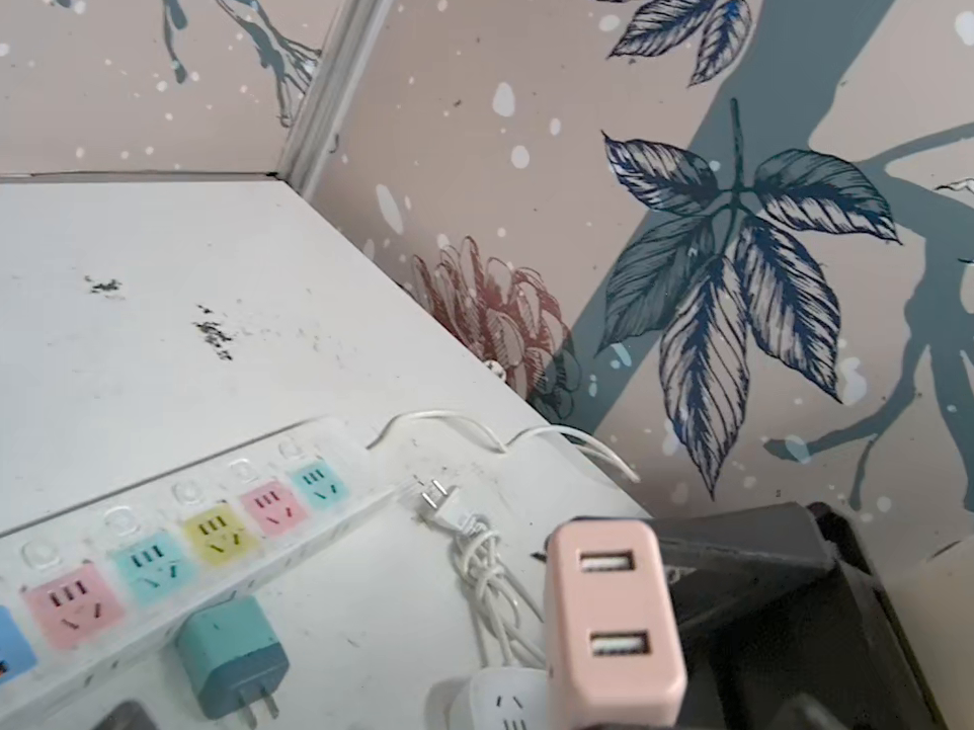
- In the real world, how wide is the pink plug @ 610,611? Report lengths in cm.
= 2.7
